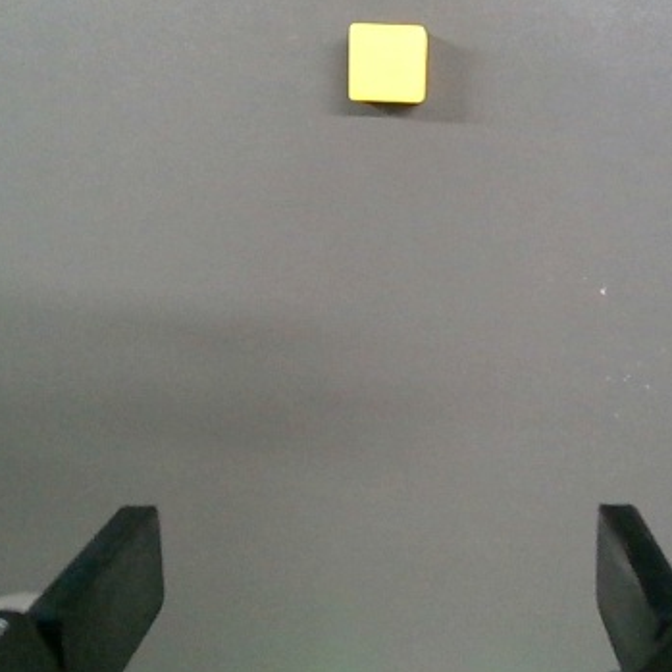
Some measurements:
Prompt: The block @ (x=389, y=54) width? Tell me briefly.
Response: It's about 5.1 centimeters across.

